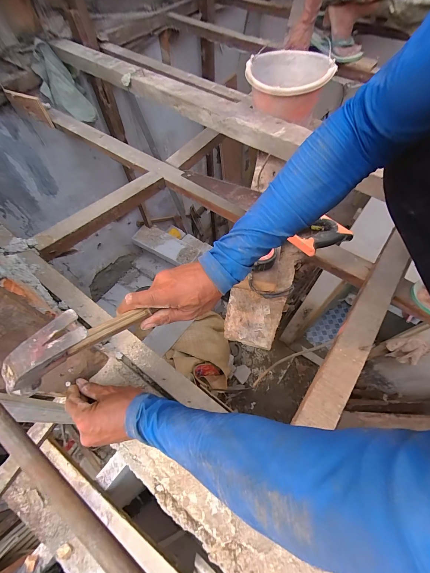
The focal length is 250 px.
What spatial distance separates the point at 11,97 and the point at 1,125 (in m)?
0.14

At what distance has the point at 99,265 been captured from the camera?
2.12m

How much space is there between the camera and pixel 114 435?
33.8 centimetres

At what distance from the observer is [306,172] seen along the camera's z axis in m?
0.30

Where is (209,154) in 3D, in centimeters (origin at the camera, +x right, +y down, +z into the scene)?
(-2.1, -46.7, 89.1)

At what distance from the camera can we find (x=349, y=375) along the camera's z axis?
1.490 ft

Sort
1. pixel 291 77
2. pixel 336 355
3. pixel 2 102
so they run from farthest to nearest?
pixel 2 102
pixel 291 77
pixel 336 355

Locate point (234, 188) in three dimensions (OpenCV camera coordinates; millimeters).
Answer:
(50, -253, 648)

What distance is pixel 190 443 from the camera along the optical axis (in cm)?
26.2

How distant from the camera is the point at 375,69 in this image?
3.642 feet

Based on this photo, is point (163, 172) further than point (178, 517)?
Yes

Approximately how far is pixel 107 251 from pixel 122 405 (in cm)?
197.8

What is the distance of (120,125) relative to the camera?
1.57m

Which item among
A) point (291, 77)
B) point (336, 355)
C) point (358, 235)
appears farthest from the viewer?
point (358, 235)

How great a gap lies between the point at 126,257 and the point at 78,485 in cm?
165.8

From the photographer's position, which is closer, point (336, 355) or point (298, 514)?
point (298, 514)

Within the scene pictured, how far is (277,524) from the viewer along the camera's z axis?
0.556ft

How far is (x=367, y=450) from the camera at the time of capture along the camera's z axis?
0.16 meters

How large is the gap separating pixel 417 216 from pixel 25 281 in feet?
2.02

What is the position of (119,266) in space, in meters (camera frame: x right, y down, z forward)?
(-0.867, -0.175, 2.268)

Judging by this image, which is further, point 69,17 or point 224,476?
point 69,17

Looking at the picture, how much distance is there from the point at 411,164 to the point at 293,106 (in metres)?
0.45

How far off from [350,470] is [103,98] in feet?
5.67
